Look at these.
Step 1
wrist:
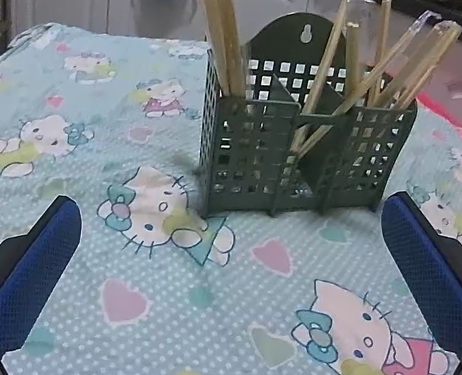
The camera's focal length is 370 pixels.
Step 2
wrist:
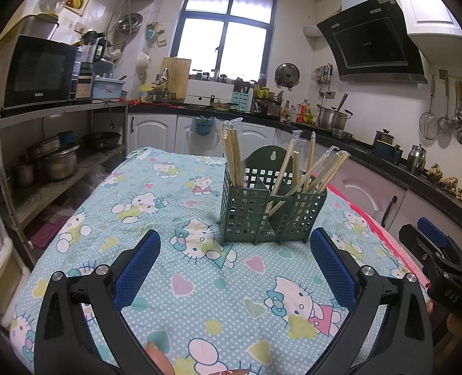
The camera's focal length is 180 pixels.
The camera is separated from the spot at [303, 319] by 7 inches.
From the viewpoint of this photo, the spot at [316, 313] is 7 inches away.
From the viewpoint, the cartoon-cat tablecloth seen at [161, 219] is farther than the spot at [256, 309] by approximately 5 inches.
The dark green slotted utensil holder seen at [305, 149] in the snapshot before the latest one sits 12 inches from the camera.
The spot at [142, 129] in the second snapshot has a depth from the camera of 51 inches.
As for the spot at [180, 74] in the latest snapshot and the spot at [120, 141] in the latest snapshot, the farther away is the spot at [180, 74] in the latest snapshot.
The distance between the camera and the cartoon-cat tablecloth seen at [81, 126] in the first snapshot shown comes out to 15 inches.
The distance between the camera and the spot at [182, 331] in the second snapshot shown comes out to 6 inches.
